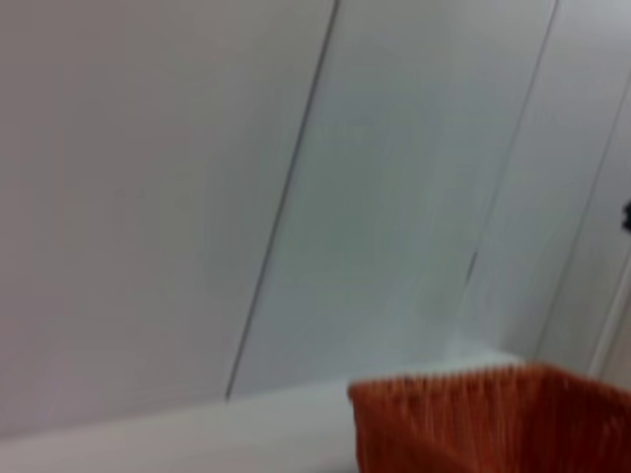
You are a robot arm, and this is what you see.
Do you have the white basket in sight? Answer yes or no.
No
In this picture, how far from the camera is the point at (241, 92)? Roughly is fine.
42 cm
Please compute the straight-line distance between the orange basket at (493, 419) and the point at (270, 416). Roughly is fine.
18 cm
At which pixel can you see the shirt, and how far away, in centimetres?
I can't spot any shirt.
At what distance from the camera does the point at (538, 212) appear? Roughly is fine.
80 cm
